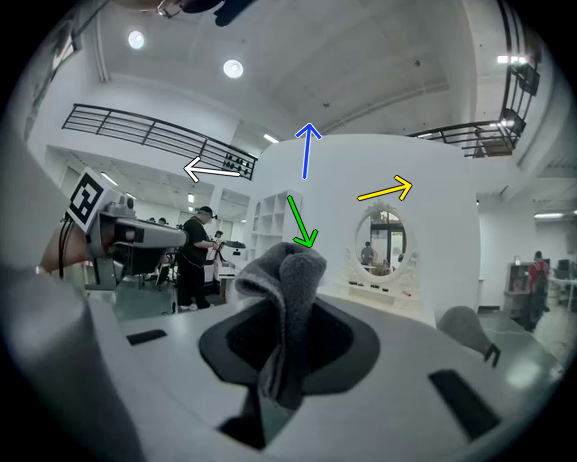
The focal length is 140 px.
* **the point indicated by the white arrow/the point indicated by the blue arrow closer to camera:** The point indicated by the white arrow
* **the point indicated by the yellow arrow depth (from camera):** 0.90 m
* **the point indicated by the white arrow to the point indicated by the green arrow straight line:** 3.35 m
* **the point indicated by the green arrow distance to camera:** 1.67 m
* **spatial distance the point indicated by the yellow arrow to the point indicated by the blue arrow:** 4.97 m
